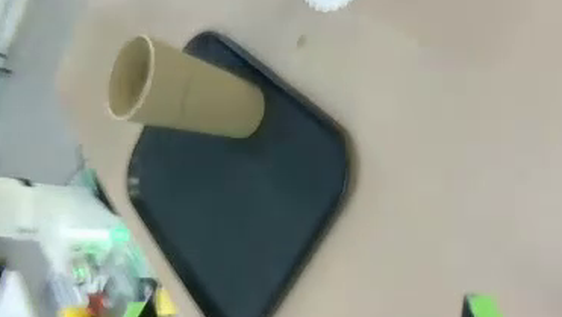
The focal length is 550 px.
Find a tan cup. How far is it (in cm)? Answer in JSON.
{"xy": [161, 87], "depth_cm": 48.7}
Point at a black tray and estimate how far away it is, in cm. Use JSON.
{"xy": [238, 211], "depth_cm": 59.7}
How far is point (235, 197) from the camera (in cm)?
60.3
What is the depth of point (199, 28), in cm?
71.1
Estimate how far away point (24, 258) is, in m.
3.097
